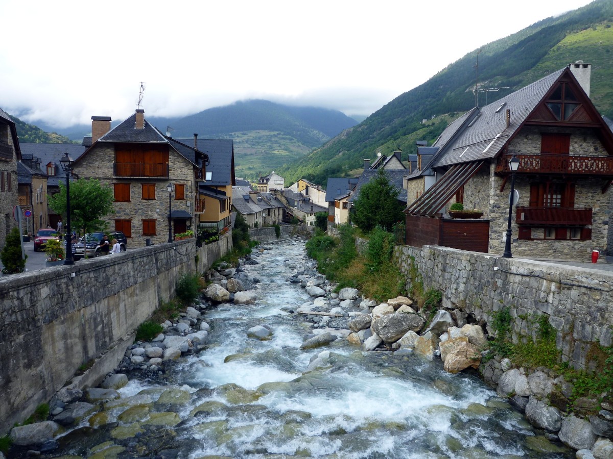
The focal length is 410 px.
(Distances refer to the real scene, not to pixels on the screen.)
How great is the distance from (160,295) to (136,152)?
51.4ft

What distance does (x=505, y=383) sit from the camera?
36.6 ft

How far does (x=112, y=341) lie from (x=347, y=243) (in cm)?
1962

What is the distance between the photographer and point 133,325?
50.6 ft

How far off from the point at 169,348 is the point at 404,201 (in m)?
26.3

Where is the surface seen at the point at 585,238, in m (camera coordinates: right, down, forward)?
(14.68, 0.47, 21.80)

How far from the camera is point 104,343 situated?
42.3 ft

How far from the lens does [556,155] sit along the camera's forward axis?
66.6 feet

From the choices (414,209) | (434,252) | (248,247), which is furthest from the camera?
(248,247)

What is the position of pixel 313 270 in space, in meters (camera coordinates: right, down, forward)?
(0.62, 3.42, 34.47)

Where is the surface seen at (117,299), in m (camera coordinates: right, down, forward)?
(-6.44, 2.40, 14.14)

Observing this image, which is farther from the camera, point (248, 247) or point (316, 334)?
point (248, 247)

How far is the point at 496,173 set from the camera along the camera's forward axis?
20.7 m

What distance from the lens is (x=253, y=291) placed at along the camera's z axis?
25.8 meters

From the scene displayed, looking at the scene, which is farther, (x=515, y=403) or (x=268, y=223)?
(x=268, y=223)

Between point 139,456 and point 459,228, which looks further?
point 459,228

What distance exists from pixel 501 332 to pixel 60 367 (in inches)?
478

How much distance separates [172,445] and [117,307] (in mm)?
6390

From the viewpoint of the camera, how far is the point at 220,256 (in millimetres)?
35156

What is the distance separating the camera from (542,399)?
9.94 meters

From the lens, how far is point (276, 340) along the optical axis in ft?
54.7

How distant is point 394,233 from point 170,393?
52.2 ft

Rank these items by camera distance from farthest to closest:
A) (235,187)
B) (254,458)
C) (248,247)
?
(235,187) → (248,247) → (254,458)
